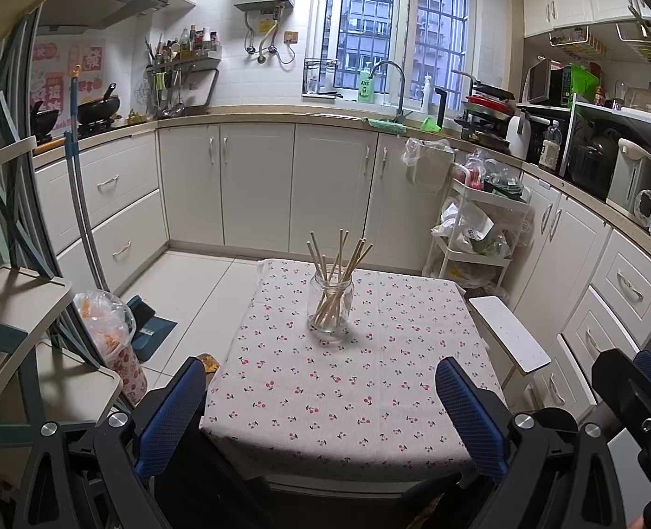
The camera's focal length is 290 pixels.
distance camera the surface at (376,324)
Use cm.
About 58.9 cm from the camera.
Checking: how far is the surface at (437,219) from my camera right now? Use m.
1.299 m.
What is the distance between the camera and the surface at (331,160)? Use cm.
Around 125.5 cm.
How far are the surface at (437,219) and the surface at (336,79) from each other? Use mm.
About 1125 mm, straight-line.
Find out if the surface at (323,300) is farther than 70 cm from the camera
no
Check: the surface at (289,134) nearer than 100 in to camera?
yes
